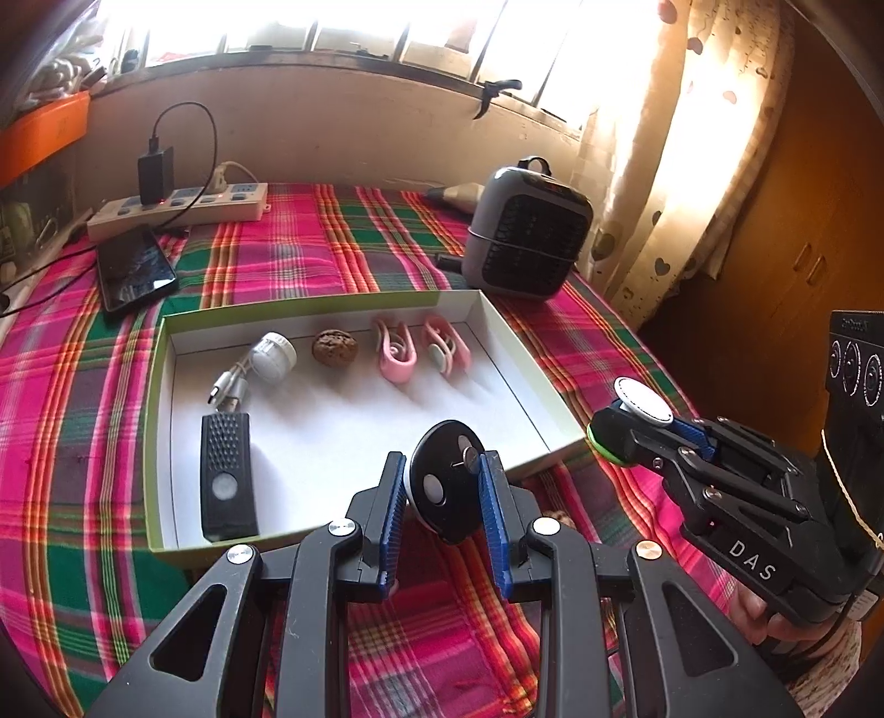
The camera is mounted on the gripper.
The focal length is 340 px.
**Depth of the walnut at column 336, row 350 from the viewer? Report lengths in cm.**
20.4 centimeters

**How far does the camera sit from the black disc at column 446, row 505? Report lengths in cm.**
11.0 centimeters

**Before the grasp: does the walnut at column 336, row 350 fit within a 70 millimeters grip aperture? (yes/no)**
yes

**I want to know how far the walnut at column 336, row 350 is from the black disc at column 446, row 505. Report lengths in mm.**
131 millimeters

